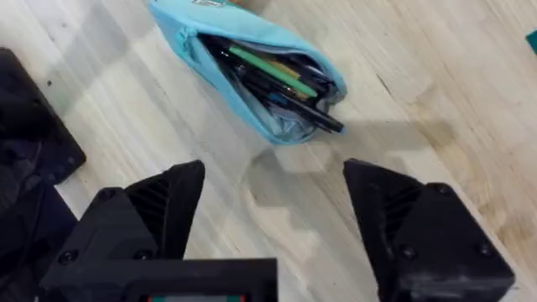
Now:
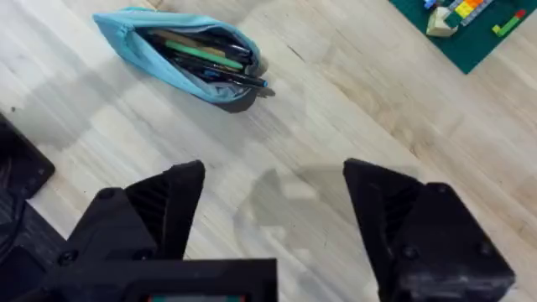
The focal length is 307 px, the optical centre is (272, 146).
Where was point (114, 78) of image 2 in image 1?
[162, 71]
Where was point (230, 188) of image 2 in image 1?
[270, 225]
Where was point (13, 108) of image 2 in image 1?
[49, 82]
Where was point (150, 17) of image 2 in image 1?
[219, 21]
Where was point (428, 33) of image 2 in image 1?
out of view
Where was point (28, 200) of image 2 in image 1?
[55, 186]
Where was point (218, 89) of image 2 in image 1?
[282, 121]
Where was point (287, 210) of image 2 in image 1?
[330, 265]
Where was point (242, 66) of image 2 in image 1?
[316, 95]
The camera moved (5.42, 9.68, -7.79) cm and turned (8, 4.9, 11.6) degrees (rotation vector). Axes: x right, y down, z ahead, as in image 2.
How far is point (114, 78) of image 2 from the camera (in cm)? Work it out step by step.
Match in image 1: (162, 71)
Lens distortion: small
With the camera's turn undone = (162, 71) rotated by (-8, -4.9, -11.6) degrees = (125, 140)
Shift in y = 140 - 78 = 62 px
Pixels from centre = 140 - 146 = -6 px
Depth = (focal length × move down - pixels from centre × move ahead) / shift = (307 × 9.68 - (-6) × (-7.79)) / 62 = (2971.76 - 46.74) / 62 = 2925.02 / 62 = 47.2 cm
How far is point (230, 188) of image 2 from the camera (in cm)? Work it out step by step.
Match in image 1: (270, 225)
Lens distortion: small
With the camera's turn undone = (270, 225) rotated by (-8, -4.9, -11.6) degrees = (264, 274)
Shift in y = 274 - 188 = 86 px
Pixels from centre = 274 - 146 = 128 px
Depth = (focal length × move down - pixels from centre × move ahead) / shift = (307 × 9.68 - 128 × (-7.79)) / 86 = (2971.76 - (-997.12)) / 86 = 3968.88 / 86 = 46.1 cm
